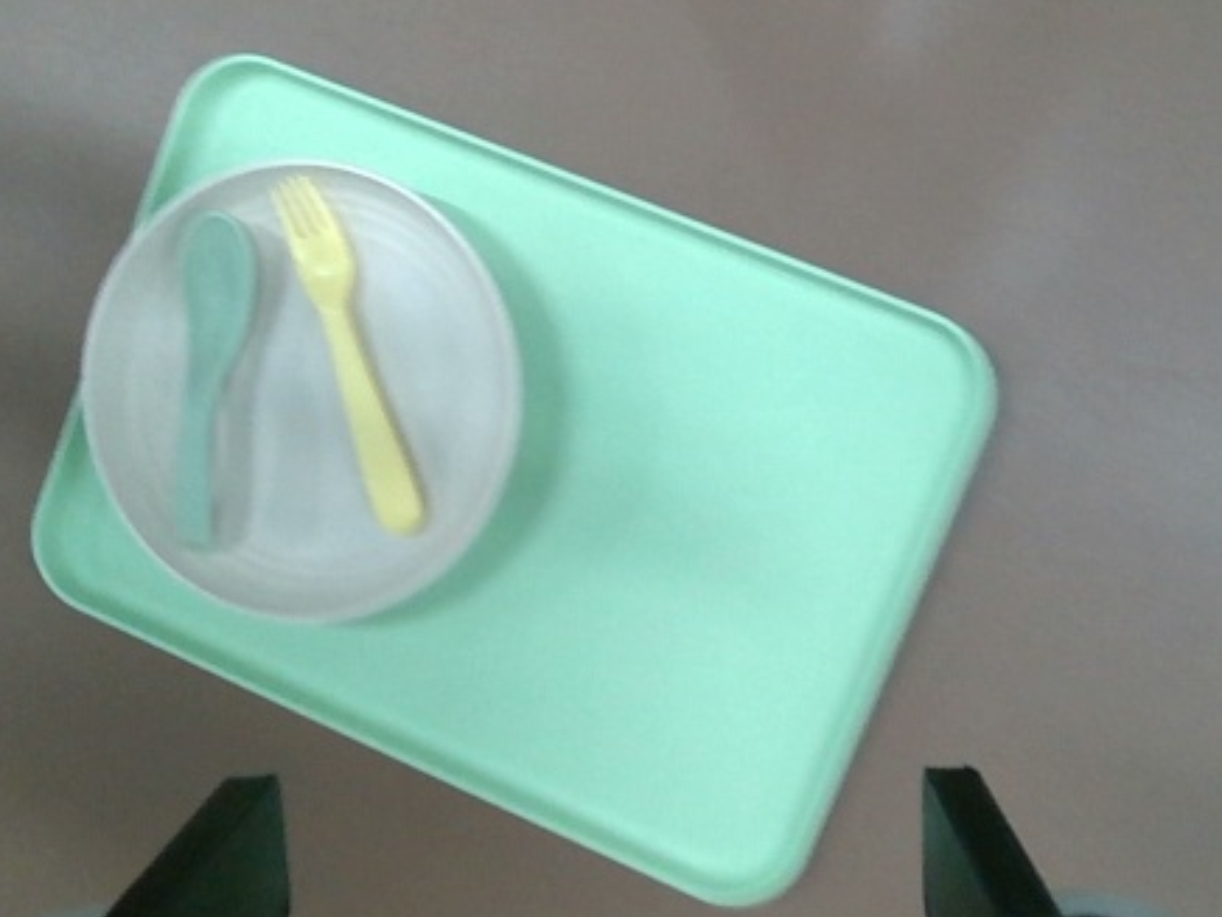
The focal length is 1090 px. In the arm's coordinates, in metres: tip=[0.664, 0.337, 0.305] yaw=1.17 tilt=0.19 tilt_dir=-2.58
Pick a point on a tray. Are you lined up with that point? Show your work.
Tray: pixel (699, 562)
Where the gripper would land: (756, 528)
Offset right in the picture ~ -0.025 m
Offset up in the picture ~ -0.015 m
Picture right, in the arm's axes = (cos(yaw), sin(yaw)) = (cos(1.17), sin(1.17)) = (0.390, 0.921)
Picture up, in the arm's axes = (-sin(yaw), cos(yaw)) = (-0.921, 0.390)
Move = offset right * picture right + offset up * picture up = -0.025 * (0.390, 0.921) + (-0.015) * (-0.921, 0.390) = (0.004, -0.029) m
Target = tip + move = (0.664, 0.337) + (0.004, -0.029) = (0.668, 0.308) m
Distance to move = sqrt(0.004**2 + (-0.029)**2) = 0.029 m
Lined up (within 0.02 m)? 0.029 >= 0.02, so no
